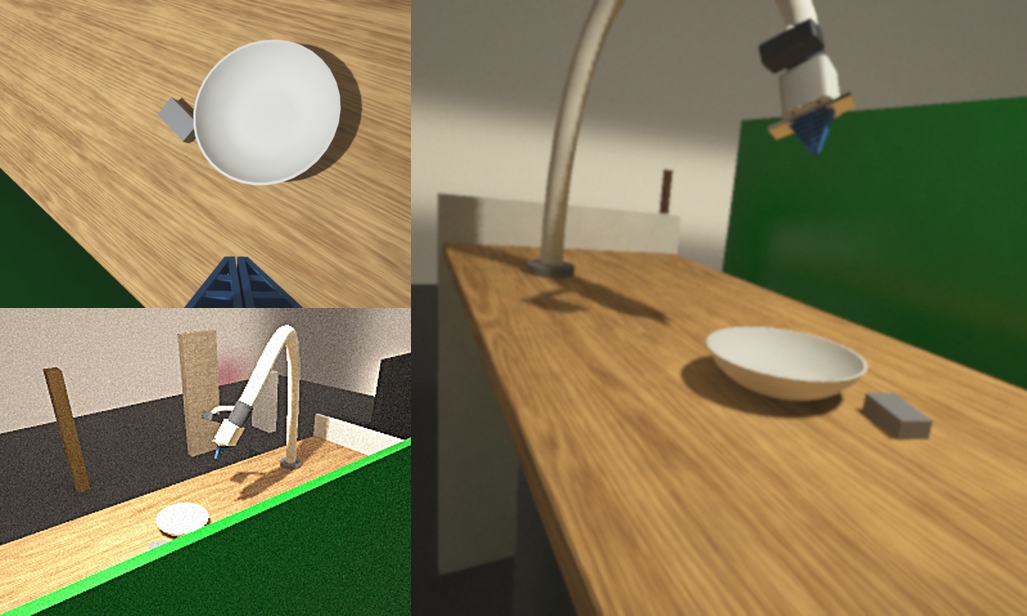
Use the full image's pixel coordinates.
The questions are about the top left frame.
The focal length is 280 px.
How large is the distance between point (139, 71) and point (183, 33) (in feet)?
0.312

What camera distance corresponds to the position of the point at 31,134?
0.560 metres

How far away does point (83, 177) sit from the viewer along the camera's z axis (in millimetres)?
487

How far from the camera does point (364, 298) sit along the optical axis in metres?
0.296

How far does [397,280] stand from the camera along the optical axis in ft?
0.937

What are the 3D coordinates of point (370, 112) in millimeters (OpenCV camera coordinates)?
(184, -47, 311)

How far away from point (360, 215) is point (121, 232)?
33.7 centimetres

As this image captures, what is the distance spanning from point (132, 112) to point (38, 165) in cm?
24.1

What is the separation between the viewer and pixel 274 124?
350 millimetres

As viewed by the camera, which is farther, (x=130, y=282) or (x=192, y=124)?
(x=130, y=282)

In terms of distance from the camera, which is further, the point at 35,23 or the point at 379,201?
the point at 35,23

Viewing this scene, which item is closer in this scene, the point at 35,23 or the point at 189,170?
the point at 189,170

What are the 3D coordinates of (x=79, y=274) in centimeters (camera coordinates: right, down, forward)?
(-30.9, 29.5, 67.8)

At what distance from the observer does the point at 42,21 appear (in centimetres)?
58.1

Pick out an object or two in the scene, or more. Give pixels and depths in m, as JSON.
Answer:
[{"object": "block", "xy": [178, 119], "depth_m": 0.394}, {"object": "bowl", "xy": [267, 112], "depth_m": 0.356}]

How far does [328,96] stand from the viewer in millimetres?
304

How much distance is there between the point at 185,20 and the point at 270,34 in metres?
0.138

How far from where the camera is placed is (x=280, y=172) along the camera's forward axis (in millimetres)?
322
